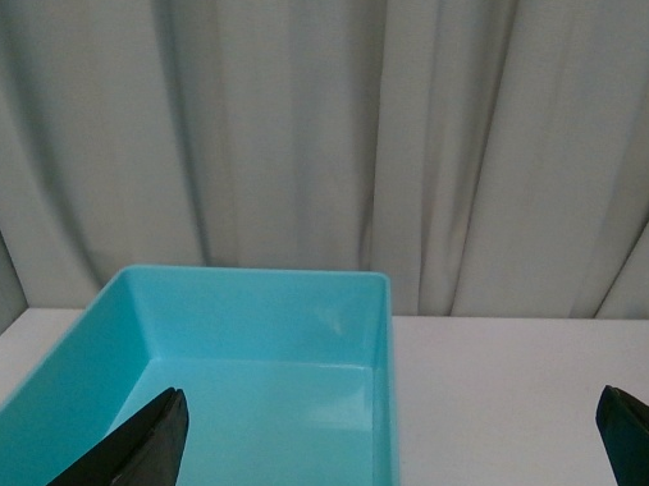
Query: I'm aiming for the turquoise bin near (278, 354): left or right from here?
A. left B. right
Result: A. left
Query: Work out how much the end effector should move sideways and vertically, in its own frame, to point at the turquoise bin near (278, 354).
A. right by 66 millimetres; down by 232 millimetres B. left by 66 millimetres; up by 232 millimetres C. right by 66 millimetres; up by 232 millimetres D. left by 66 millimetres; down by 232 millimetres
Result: D. left by 66 millimetres; down by 232 millimetres
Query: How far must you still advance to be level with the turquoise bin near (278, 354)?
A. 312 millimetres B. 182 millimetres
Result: A. 312 millimetres
